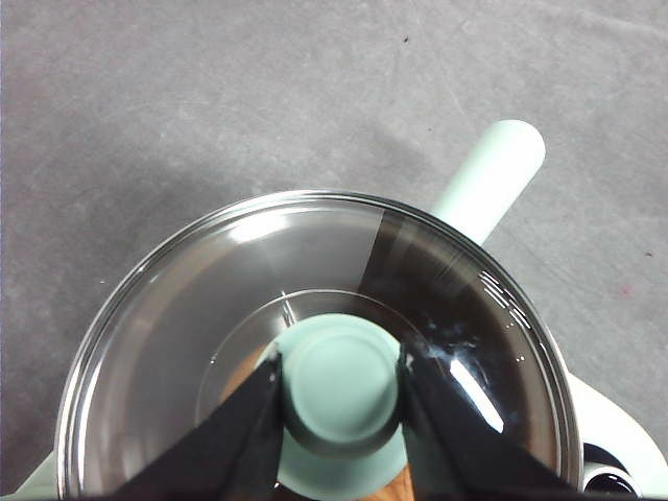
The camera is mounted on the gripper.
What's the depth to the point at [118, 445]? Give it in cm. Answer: 14.5
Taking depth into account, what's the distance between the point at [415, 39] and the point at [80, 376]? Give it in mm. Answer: 363
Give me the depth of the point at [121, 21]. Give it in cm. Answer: 38.4
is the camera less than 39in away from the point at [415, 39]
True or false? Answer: true
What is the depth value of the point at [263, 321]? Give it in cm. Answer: 17.5
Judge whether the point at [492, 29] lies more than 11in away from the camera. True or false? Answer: true
